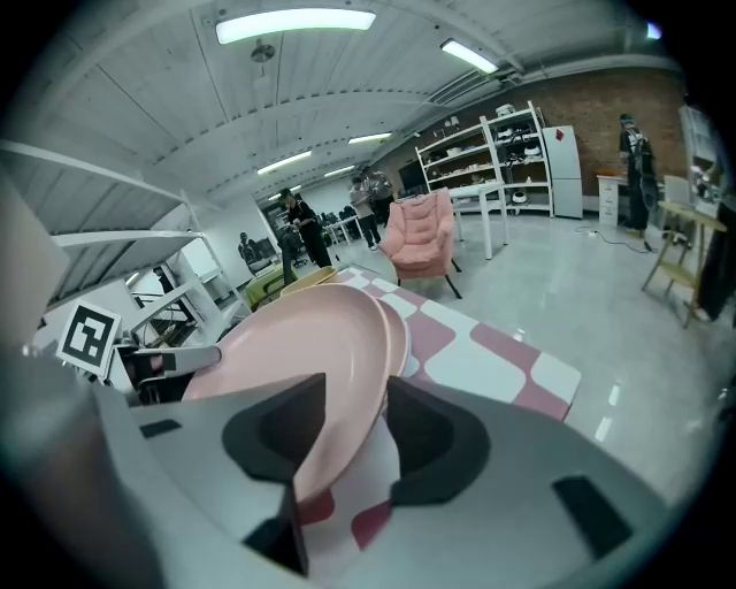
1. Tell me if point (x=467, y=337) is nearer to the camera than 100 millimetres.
no
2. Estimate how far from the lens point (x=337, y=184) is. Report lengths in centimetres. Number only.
559
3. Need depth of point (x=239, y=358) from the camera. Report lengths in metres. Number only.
0.19
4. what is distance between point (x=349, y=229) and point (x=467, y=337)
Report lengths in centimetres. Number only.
590
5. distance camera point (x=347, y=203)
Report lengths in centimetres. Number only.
581
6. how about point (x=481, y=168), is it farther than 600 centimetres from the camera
no
